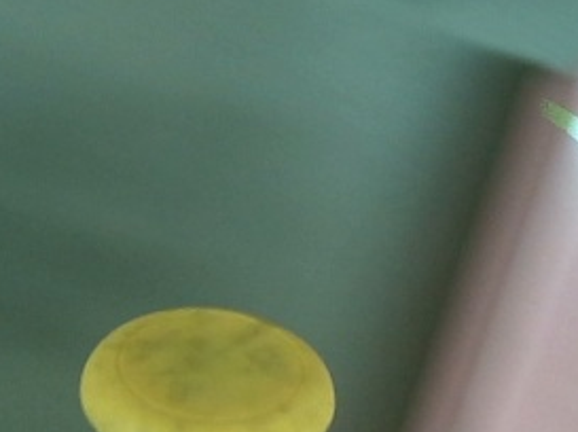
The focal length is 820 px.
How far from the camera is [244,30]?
0.367 metres

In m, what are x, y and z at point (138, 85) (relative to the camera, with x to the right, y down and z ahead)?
(-0.069, -0.060, 0.371)

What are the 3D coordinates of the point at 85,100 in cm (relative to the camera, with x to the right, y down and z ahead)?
(-9.3, -5.3, 37.2)

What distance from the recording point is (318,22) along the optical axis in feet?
1.203

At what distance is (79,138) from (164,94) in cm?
4.5

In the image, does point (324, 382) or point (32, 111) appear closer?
point (324, 382)

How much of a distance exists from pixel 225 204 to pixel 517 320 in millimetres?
148

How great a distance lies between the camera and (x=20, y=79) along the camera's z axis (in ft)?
1.212

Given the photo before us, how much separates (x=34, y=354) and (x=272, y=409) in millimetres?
294

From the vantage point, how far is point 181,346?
0.457 ft

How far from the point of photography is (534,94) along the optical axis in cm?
37.2

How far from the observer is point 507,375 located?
396mm

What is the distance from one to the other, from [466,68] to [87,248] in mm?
193

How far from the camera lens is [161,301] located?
0.388m

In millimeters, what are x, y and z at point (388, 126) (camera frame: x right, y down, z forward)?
(45, -41, 375)

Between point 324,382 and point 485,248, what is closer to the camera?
point 324,382

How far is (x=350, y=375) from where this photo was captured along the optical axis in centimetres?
39.4

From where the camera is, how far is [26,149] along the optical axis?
1.231ft

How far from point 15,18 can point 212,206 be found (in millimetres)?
124

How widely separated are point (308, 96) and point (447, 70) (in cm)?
6.4
